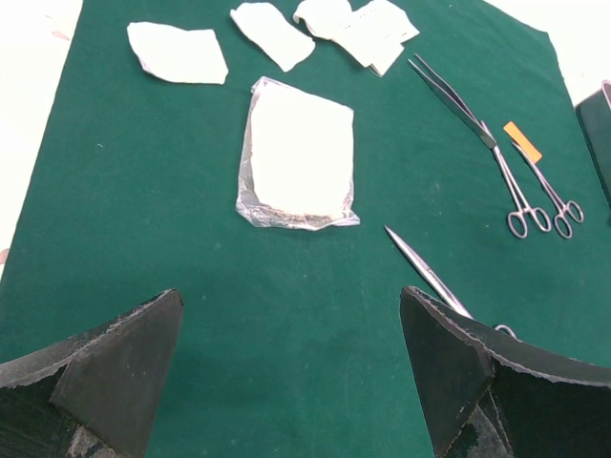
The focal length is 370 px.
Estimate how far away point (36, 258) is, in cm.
19.5
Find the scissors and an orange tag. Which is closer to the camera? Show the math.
Scissors: at (425, 271), depth ≈ 30.5 cm
Orange tag: at (510, 128), depth ≈ 44.6 cm
Compare the depths: 30.5 < 44.6
Closer to the camera: scissors
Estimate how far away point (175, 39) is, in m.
0.28
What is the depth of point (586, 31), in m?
0.63
